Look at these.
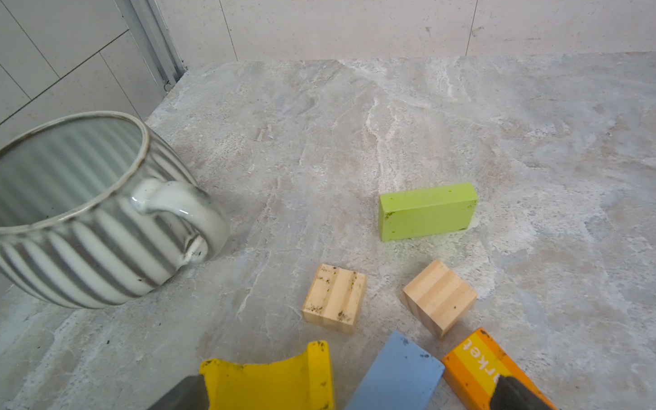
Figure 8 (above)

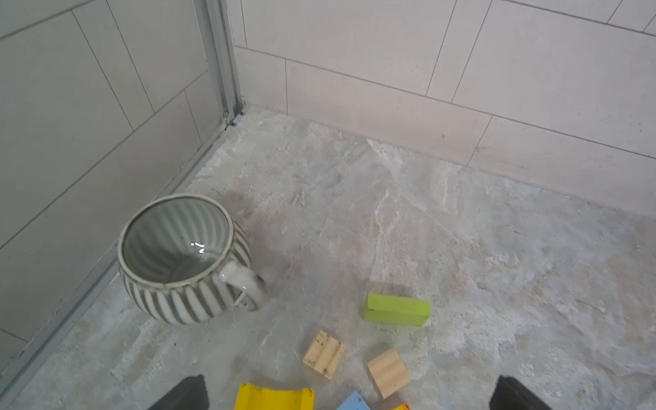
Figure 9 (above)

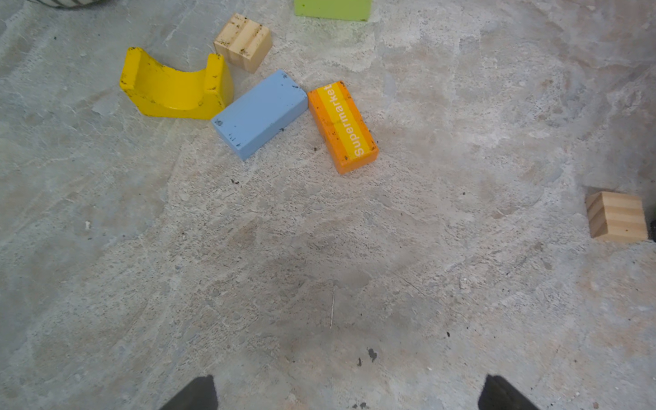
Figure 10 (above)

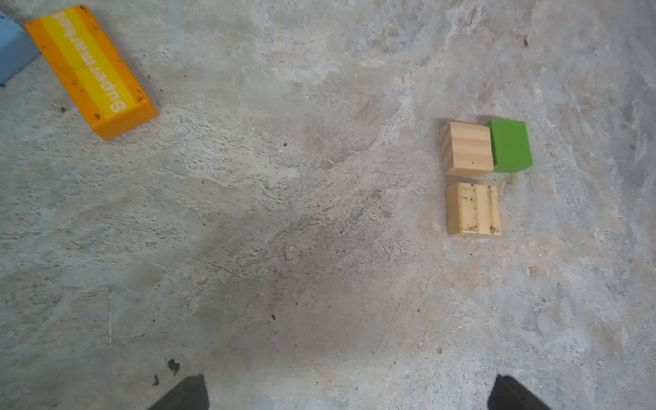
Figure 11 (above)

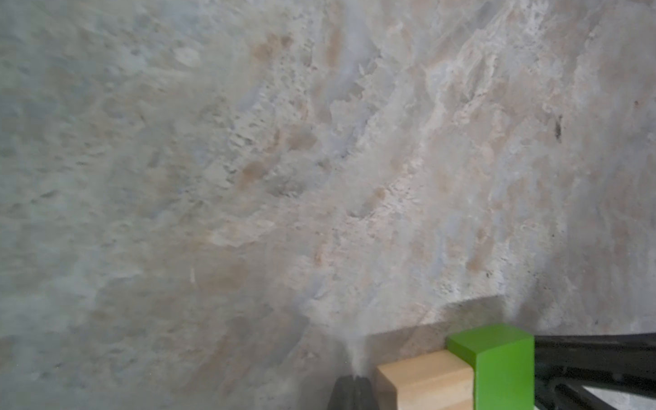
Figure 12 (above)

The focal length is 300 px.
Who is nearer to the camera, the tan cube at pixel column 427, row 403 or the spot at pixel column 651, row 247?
The tan cube at pixel column 427, row 403.
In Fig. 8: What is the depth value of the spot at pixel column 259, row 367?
15.3 centimetres.
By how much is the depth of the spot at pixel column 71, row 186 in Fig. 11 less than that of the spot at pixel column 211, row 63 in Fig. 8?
26.1 centimetres.
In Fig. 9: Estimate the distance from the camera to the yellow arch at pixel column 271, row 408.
24.2 centimetres.
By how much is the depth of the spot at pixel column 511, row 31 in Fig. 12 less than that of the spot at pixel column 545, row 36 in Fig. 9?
21.8 centimetres.
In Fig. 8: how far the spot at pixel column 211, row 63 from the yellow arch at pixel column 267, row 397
39.9 centimetres.
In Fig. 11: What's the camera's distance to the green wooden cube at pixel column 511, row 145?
20.0 centimetres.
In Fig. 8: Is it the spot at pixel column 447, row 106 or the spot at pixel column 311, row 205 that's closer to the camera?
The spot at pixel column 311, row 205.
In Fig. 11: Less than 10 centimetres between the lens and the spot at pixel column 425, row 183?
No.
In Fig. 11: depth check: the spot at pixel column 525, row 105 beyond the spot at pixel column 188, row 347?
Yes.
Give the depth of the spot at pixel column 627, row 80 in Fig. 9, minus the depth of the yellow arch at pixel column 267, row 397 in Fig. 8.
19.5 centimetres.
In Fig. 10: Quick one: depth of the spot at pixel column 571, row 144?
23.0 centimetres.
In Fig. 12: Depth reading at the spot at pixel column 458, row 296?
11.3 centimetres.
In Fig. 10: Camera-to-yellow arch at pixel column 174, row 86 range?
21.8 centimetres.
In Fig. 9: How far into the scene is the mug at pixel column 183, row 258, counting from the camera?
30.8 centimetres.
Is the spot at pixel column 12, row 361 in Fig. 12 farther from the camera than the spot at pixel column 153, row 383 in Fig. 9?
No.
